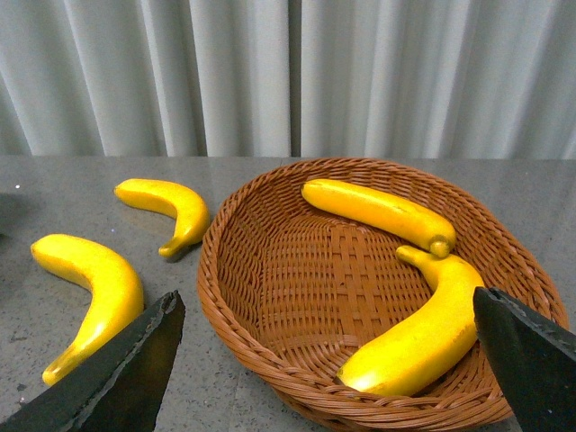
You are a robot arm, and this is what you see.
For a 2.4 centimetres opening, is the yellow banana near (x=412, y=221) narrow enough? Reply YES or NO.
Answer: NO
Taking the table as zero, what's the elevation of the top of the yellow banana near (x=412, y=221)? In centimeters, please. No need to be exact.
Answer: 5 centimetres
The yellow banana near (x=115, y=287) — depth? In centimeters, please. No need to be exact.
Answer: 29 centimetres
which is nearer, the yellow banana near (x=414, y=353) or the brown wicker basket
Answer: the yellow banana
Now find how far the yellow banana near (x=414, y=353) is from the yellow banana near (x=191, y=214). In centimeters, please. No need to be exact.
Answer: 28 centimetres
